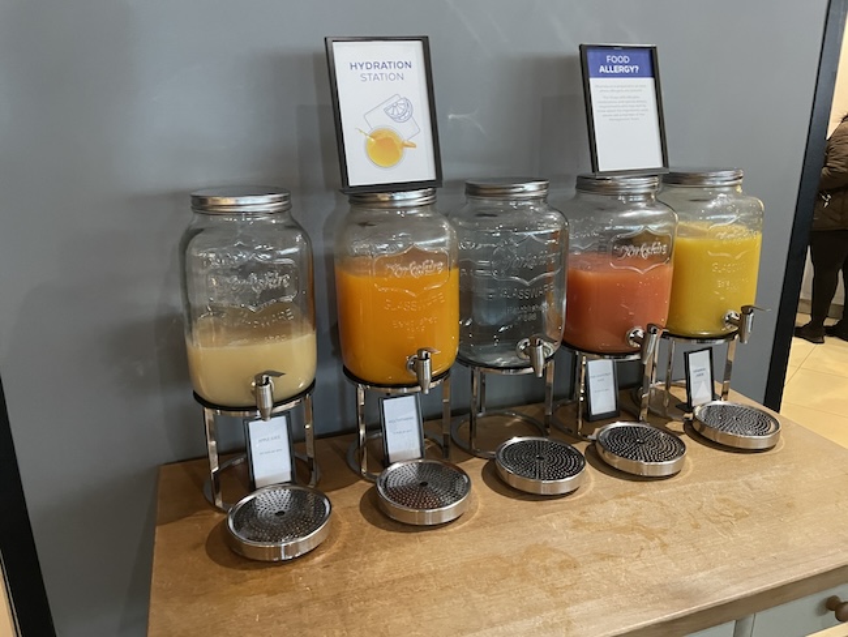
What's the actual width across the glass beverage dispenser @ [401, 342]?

0.5 ft

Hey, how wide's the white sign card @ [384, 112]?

0.5 ft

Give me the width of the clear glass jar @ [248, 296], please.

0.6 ft

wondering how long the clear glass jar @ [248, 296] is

1.0 ft

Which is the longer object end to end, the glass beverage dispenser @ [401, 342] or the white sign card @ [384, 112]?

the glass beverage dispenser

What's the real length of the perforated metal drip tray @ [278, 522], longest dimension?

0.5 ft

